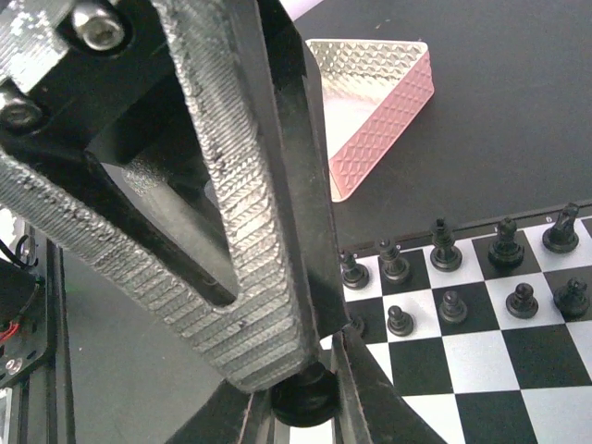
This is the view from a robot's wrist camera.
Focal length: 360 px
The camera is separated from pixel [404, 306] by 23.1cm.
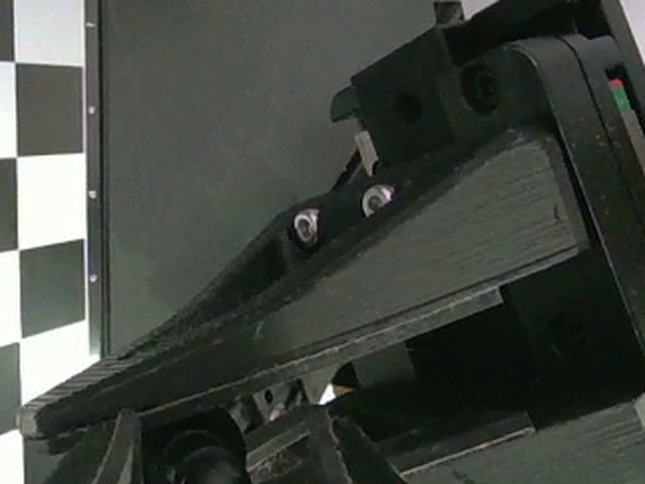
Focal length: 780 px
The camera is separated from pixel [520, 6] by 12.9cm.
